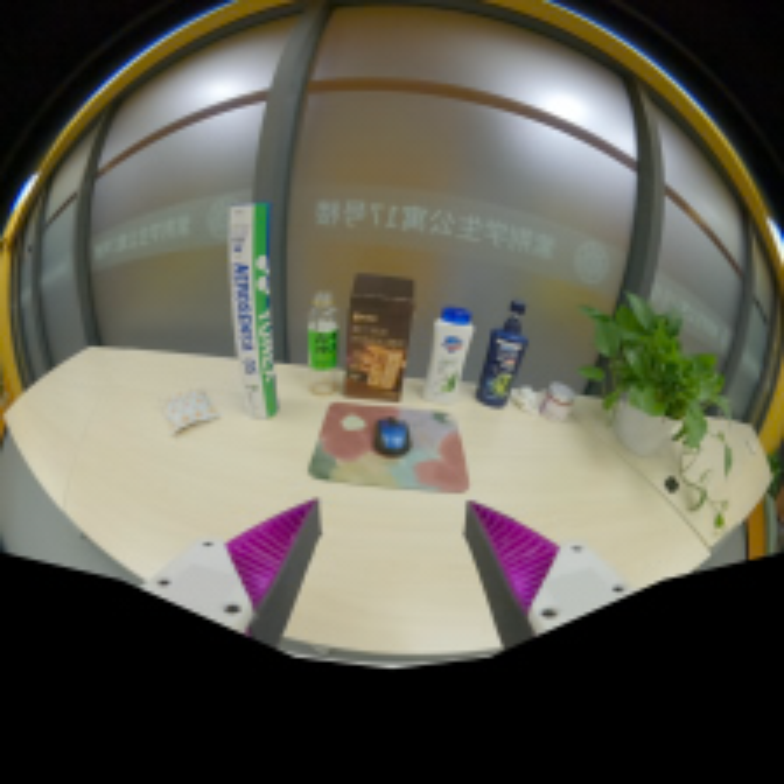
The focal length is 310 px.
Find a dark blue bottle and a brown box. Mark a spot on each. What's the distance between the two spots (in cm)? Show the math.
Dark blue bottle: at (509, 348), depth ~ 58.5 cm
Brown box: at (383, 309), depth ~ 53.4 cm
Difference across the image ~ 25.9 cm
Depth difference = 58.5 - 53.4 = 5.1 cm
Distance = sqrt(difference across the image**2 + depth difference**2) = sqrt(25.9**2 + 5.1**2) = 26.4 cm
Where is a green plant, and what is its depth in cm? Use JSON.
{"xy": [645, 362], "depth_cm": 46.3}
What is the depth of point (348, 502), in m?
0.42
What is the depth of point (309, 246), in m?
0.67
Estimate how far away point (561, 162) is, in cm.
50.2
